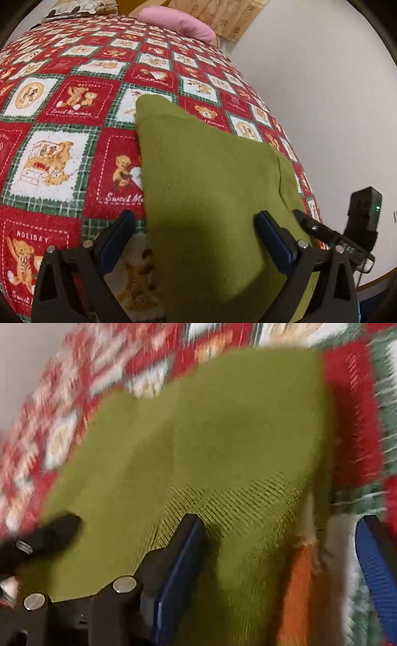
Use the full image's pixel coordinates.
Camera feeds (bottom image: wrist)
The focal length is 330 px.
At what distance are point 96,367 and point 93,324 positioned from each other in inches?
17.95

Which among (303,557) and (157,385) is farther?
(157,385)

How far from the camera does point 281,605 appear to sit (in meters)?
0.10

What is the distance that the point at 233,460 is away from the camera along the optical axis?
5.15 inches

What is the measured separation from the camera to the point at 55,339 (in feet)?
6.82

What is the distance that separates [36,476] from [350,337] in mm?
438

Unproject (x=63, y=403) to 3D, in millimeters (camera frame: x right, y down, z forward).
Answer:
(-247, -133, 535)

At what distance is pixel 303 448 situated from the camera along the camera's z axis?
4.70 inches

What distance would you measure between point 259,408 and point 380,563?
83mm

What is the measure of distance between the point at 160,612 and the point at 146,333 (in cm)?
41.5

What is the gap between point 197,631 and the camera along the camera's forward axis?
10.0 cm

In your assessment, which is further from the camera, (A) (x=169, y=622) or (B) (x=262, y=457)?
(B) (x=262, y=457)

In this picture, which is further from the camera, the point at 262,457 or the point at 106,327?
the point at 106,327

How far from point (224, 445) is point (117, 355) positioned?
0.38 m

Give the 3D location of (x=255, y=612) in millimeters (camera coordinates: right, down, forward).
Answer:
(16, 42, 99)

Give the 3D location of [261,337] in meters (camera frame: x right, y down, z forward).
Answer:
(0.044, -0.108, 0.220)

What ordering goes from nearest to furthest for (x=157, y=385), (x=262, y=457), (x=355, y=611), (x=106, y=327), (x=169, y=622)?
1. (x=169, y=622)
2. (x=355, y=611)
3. (x=262, y=457)
4. (x=157, y=385)
5. (x=106, y=327)

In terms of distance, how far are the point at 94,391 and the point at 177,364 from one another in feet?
0.62

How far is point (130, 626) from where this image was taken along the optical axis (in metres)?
0.07

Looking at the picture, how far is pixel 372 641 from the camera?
91 mm

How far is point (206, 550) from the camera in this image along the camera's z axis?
4.53 inches

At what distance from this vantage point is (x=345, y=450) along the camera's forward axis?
13.2cm

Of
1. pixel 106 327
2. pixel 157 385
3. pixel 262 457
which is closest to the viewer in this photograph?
pixel 262 457
